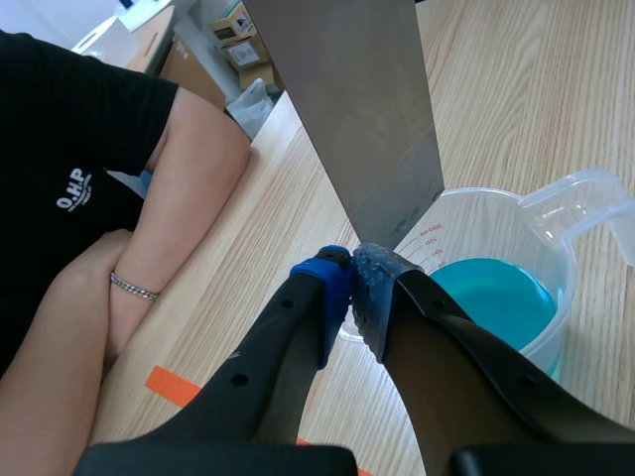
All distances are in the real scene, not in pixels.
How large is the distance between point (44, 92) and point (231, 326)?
12.34 inches

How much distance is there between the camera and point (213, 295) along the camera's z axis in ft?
1.219

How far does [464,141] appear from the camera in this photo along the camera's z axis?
32.5 centimetres

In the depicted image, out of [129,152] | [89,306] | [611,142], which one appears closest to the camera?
[611,142]

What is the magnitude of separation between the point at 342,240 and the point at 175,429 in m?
0.281

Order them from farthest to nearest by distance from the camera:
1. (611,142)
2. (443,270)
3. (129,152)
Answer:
1. (129,152)
2. (611,142)
3. (443,270)

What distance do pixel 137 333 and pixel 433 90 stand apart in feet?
1.265

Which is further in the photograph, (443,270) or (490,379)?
(443,270)

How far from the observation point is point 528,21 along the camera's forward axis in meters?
0.374

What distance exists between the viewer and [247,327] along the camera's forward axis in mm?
326

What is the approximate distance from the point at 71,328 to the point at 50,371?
42mm

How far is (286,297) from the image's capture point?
0.290 feet

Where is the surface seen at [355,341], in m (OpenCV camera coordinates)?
(0.024, 0.064, 0.263)

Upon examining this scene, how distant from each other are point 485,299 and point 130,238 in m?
0.368

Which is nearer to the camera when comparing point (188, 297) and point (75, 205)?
point (188, 297)

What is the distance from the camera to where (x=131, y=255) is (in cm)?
40.9

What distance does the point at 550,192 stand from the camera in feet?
0.541

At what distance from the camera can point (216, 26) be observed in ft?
6.066

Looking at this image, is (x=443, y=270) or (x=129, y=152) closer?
(x=443, y=270)

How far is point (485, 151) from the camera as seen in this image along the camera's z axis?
30.8 centimetres

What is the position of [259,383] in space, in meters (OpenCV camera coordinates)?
(-0.010, 0.022, 0.063)

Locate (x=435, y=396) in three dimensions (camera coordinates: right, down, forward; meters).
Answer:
(0.024, 0.031, 0.081)

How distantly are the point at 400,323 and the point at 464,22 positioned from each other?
0.450 meters
